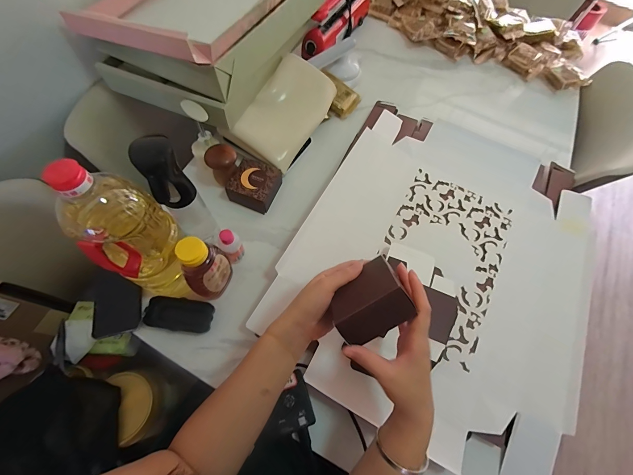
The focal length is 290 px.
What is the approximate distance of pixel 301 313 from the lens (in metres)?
0.370

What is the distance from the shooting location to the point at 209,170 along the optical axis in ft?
2.112

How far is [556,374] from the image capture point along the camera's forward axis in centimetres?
46.7

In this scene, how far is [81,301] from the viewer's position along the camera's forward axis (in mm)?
617

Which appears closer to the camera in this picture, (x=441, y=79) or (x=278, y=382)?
(x=278, y=382)

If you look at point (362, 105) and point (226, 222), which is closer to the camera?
point (226, 222)

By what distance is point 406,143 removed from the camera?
673 mm

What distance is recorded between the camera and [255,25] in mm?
532

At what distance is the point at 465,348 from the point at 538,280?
234 mm

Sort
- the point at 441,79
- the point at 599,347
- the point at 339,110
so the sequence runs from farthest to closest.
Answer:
the point at 599,347, the point at 441,79, the point at 339,110

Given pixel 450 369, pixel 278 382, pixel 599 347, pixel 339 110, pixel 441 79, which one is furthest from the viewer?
pixel 599 347

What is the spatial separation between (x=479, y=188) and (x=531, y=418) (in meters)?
0.434

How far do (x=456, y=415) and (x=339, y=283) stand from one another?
29.7cm

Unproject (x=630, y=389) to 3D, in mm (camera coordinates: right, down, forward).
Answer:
(1254, 608, 1159)

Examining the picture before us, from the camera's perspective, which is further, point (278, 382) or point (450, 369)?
point (450, 369)

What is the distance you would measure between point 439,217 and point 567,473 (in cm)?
118.5

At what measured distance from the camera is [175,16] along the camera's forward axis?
67.5 centimetres

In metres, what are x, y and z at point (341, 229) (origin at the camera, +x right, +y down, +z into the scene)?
(0.049, -0.015, 0.561)

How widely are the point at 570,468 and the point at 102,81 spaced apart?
1853 mm

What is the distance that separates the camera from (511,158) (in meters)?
0.665

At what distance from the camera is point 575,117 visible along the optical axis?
0.768 meters

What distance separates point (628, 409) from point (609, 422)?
0.108 metres

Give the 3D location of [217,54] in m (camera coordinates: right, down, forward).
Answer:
(-0.164, -0.303, 0.481)
